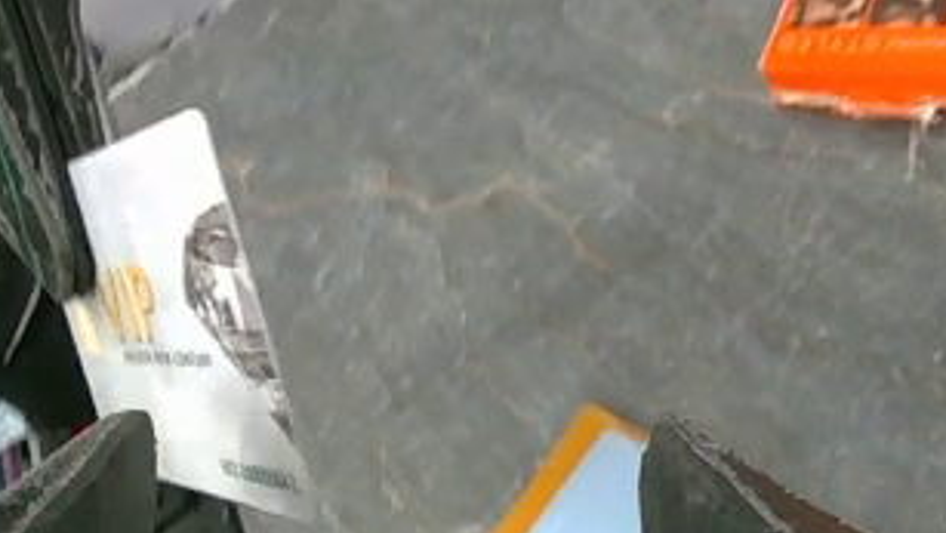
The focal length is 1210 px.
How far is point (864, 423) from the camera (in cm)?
39.5
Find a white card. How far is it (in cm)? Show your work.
Position in the image: (174, 340)
Endpoints: (118, 143), (215, 493)
Apparent size = sqrt((215 - 118)^2 + (493 - 143)^2) = 363 px
Real size ≈ 5.5 cm
Depth = focal length * real size / apparent size = 1210 * 5.5 / 363 = 18.3 cm
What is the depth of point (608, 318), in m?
0.468
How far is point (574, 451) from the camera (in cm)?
43.6
